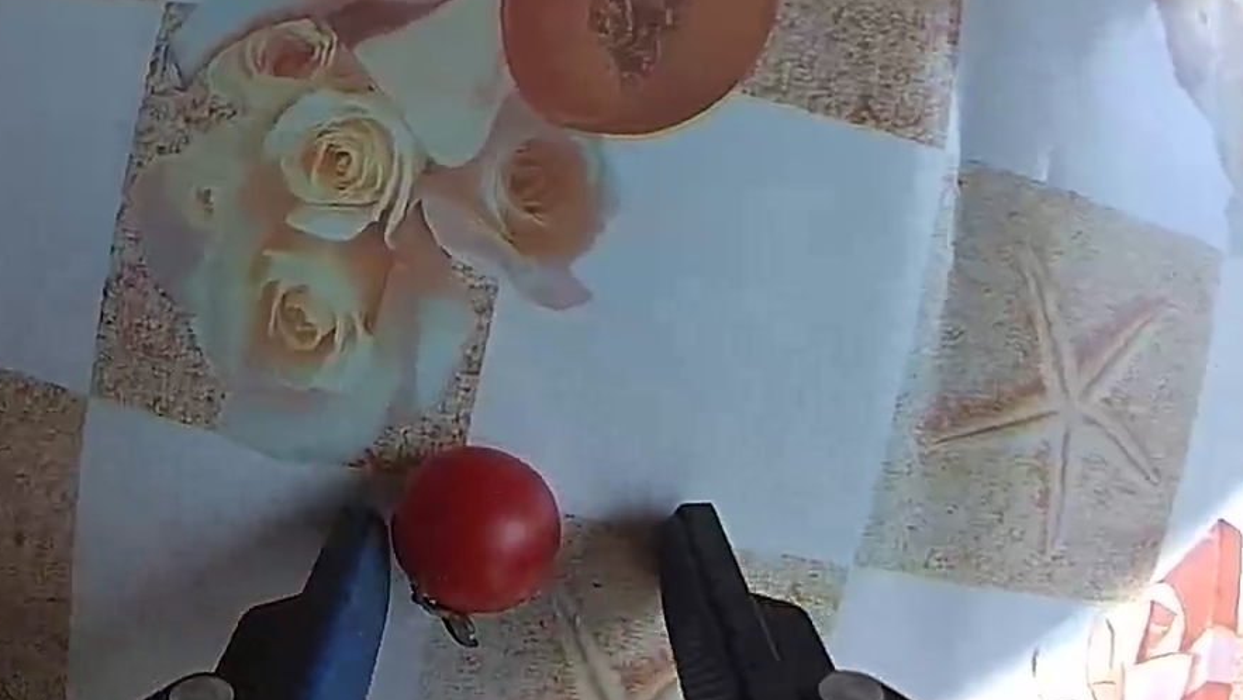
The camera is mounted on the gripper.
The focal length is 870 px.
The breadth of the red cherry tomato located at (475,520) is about 1 inch.
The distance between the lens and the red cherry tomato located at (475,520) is 4 inches.
